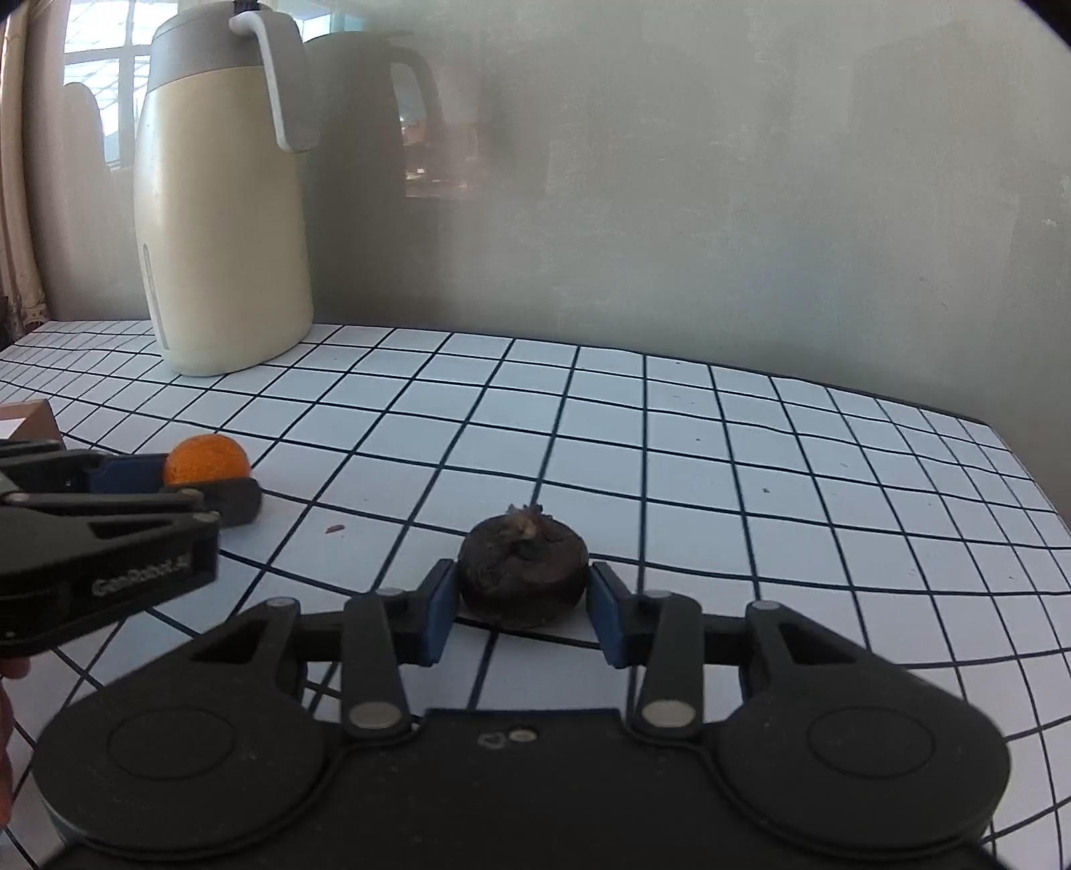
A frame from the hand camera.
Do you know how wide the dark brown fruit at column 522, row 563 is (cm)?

Around 3.6 cm.

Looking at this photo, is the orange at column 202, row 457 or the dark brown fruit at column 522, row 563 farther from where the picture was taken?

The orange.

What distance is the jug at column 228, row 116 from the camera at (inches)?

Around 8.6 in.

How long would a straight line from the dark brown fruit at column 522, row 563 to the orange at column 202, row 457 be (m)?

Around 0.139 m.

